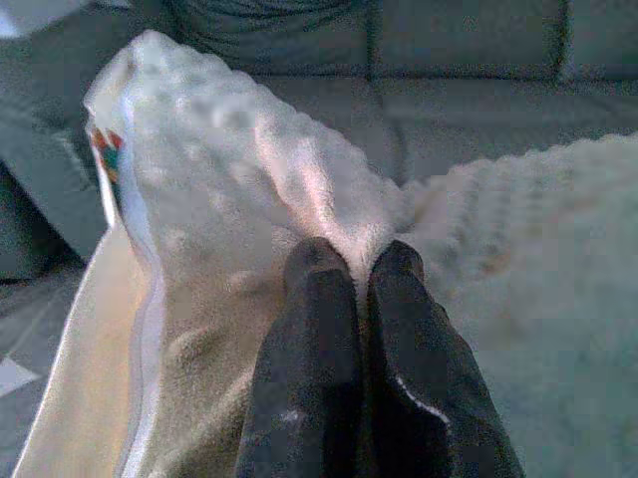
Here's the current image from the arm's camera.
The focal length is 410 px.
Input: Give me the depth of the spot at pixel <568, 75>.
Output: 103.7 cm.
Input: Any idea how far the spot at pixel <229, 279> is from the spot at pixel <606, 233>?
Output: 10.4 cm.
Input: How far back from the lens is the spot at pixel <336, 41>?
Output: 100.6 cm.
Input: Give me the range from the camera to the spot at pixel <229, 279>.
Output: 9.6 cm.
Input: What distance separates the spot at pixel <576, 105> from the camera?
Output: 92.4 cm.
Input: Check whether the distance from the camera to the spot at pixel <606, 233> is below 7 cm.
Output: No.
